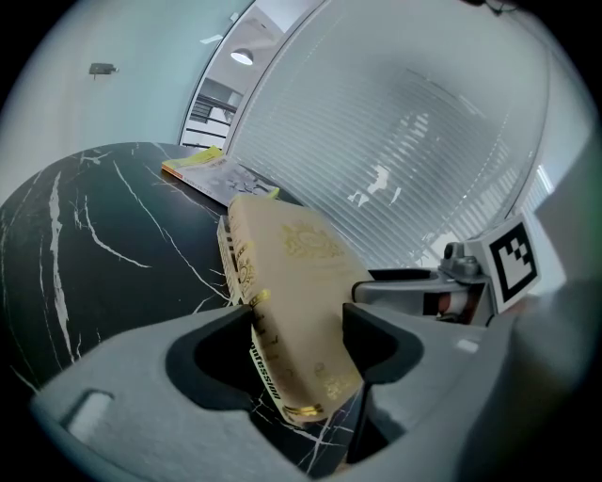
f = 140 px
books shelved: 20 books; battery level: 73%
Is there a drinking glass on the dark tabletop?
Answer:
No, there isn't one.
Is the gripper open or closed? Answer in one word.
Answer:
Open
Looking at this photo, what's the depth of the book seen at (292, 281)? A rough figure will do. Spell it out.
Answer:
Eleven centimetres.
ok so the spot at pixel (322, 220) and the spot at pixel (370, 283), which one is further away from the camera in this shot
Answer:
The spot at pixel (322, 220).
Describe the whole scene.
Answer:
A gripper reaches around a beige book with gold decoration at a black table with white veins. A flatter item with yellow edges lies further back on the table. Behind it are pale walls and a large panel with horizontal stripes, and a black-and-white square marker sits on the right.
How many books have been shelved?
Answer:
20 books have been shelved.
